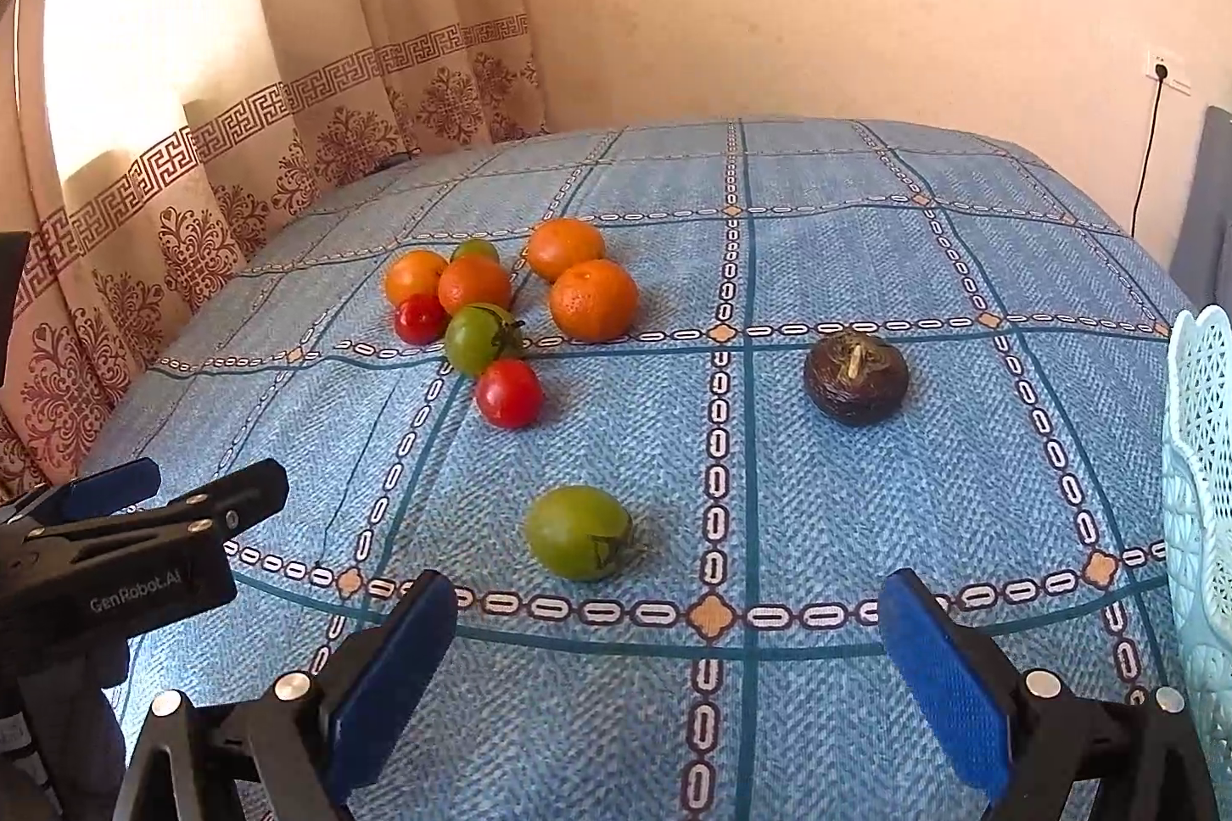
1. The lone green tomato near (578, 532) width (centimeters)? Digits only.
3.1
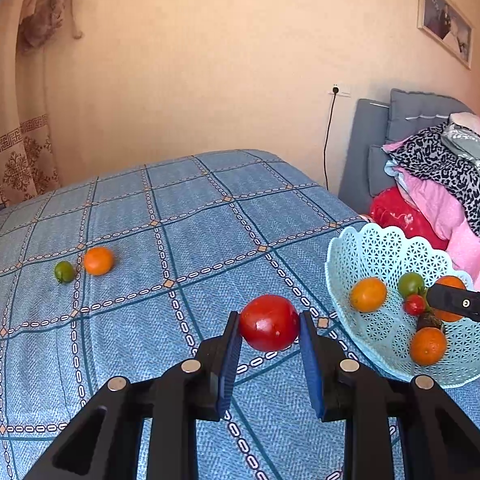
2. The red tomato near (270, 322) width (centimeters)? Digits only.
2.7
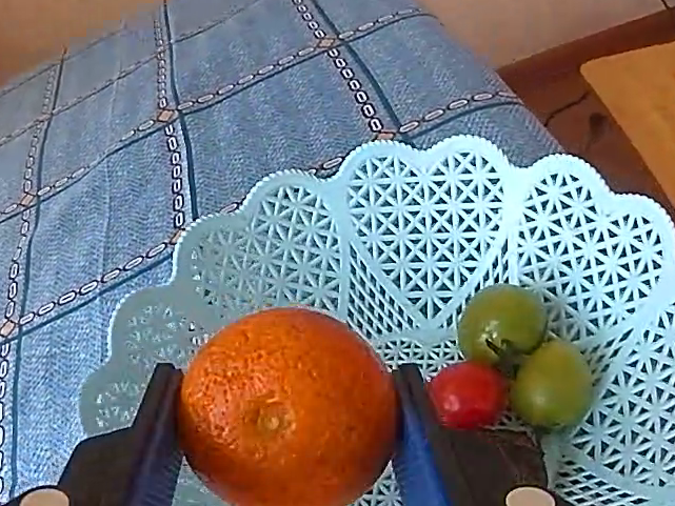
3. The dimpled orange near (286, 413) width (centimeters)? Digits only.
3.7
